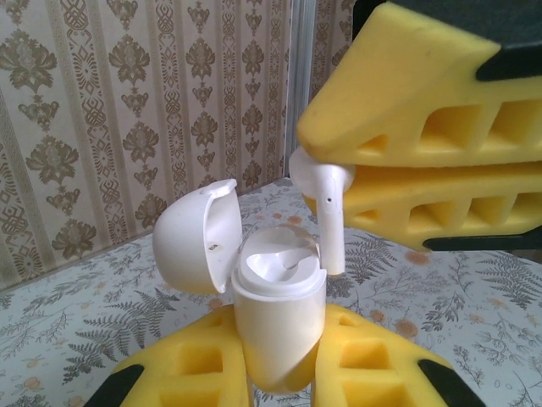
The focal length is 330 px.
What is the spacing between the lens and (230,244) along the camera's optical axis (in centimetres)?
7.8

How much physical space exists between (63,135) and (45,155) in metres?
0.039

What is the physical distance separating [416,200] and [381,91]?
2.8 centimetres

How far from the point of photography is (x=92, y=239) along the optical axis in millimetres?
570

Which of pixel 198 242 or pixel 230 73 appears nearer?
pixel 198 242

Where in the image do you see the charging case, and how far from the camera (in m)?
[279,318], 0.063 m

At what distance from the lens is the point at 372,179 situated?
82 mm

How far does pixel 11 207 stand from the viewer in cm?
46.5

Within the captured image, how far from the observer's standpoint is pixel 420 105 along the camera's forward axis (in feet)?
0.204

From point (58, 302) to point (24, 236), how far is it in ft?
0.407

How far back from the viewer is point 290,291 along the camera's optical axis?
0.207ft

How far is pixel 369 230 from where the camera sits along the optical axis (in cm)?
8.7

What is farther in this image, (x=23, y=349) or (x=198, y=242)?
(x=23, y=349)

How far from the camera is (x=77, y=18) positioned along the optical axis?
457 millimetres

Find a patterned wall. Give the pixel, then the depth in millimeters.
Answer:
[128, 127], 559 millimeters

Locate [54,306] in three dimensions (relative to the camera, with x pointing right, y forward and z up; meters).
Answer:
(-0.294, 0.437, -0.137)

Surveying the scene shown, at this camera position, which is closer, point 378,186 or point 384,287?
point 378,186

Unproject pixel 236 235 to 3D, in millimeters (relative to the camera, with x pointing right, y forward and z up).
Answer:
(-9, 82, -8)
